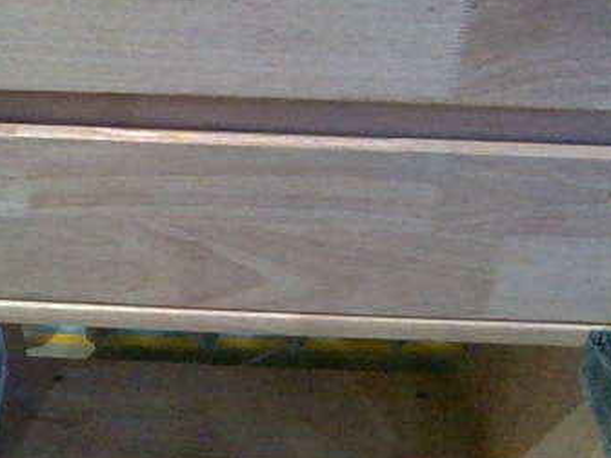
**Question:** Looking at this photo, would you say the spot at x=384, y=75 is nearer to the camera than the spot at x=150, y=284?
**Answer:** yes

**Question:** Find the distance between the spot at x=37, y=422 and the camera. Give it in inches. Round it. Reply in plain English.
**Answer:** In camera coordinates, the spot at x=37, y=422 has a depth of 32 inches.

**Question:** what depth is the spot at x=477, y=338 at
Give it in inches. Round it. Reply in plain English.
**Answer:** The depth of the spot at x=477, y=338 is 20 inches.

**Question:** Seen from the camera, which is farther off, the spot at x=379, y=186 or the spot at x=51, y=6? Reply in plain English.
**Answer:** Depth comparison of the spot at x=379, y=186 and the spot at x=51, y=6: the farther is the spot at x=379, y=186.

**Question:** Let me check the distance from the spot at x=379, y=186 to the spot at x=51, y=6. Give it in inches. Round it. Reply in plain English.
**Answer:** The actual distance between the spot at x=379, y=186 and the spot at x=51, y=6 is close to 8 inches.

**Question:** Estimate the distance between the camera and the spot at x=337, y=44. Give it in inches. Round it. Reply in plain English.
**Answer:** The image puts the spot at x=337, y=44 at a depth of 15 inches.

